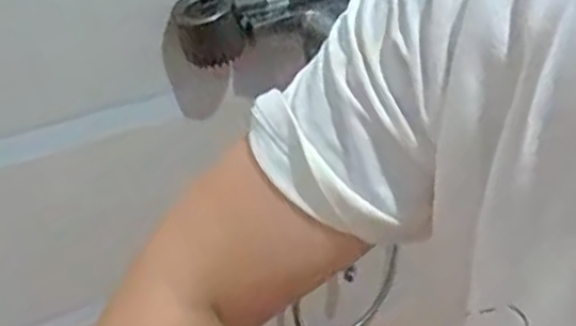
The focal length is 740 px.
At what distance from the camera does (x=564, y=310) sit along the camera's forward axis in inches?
10.71

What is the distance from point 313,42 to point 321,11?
3.8 cm

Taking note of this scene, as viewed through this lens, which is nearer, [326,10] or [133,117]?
[326,10]

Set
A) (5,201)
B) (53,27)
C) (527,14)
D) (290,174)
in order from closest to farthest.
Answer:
(527,14), (290,174), (5,201), (53,27)

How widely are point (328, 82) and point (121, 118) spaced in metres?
0.74

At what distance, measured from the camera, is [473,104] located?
278 millimetres

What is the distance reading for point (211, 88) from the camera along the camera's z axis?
99.8 centimetres

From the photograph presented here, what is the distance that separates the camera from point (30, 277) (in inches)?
40.49

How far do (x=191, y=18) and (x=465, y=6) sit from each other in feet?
1.93

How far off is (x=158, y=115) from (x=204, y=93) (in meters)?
0.10

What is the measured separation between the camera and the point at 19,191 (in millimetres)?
964

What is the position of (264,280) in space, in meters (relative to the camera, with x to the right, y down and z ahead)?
(-0.011, 0.055, 0.347)

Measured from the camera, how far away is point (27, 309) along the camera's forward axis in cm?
102.9

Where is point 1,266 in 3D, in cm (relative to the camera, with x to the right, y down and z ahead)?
(-36.9, 13.3, 96.9)

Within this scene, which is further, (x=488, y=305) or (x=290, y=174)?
(x=290, y=174)

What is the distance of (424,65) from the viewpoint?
28.4 centimetres

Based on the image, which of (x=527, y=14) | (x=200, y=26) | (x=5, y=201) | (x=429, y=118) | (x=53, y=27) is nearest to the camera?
(x=527, y=14)

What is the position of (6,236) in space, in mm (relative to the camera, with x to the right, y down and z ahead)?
(-362, 95, 969)

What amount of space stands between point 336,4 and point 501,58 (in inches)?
25.35

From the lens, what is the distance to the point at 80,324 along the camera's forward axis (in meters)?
1.11

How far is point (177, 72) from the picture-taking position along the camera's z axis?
36.47 inches

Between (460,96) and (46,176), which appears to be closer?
(460,96)

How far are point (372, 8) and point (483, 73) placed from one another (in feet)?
0.18
